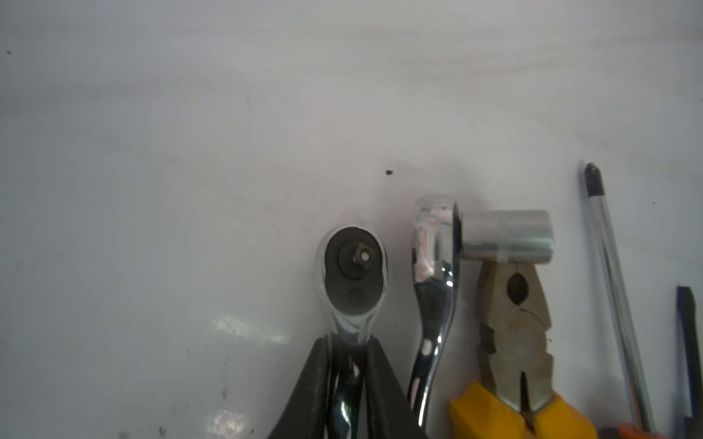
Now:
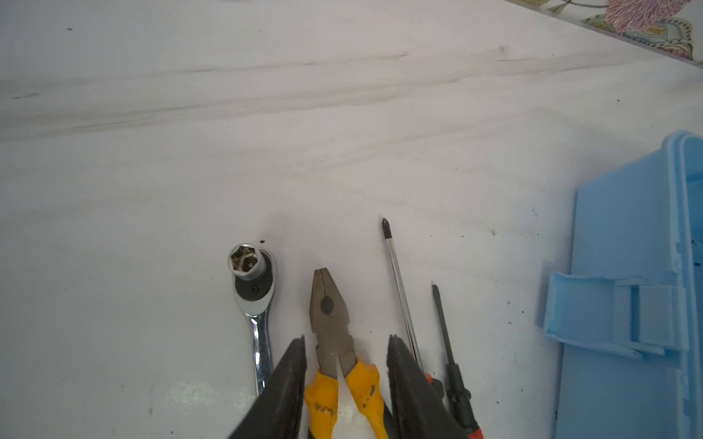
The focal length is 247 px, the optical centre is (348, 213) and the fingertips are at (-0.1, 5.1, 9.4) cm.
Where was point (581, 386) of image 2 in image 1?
out of view
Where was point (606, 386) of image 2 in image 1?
out of view
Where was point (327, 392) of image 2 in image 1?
[506, 431]
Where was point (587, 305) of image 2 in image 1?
out of view
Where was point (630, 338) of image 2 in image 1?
out of view
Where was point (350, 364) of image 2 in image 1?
[544, 397]
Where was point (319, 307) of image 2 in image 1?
[504, 288]
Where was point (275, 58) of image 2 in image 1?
out of view
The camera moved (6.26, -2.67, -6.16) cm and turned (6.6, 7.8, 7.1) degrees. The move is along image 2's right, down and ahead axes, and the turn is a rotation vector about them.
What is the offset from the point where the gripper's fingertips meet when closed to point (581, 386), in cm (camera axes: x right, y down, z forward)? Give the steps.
In image 1: out of view, so can't triangulate
Depth ≈ 16.2 cm
Right of the camera ≈ 15.3 cm
Down from the camera ≈ 10.7 cm
Offset = (right, down, depth) - fingertips = (15.3, 10.7, 16.2) - (-0.1, 5.1, 9.4) = (15.4, 5.6, 6.8) cm
If I closed now, would that point be between the fingertips? no
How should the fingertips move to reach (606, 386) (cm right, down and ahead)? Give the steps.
In image 1: out of view, so can't triangulate
Depth ≈ 14.8 cm
Right of the camera ≈ 15.6 cm
Down from the camera ≈ 9.8 cm
Offset = (right, down, depth) - fingertips = (15.6, 9.8, 14.8) - (-0.1, 5.1, 9.4) = (15.7, 4.7, 5.4) cm
If I closed now, would that point be between the fingertips? no
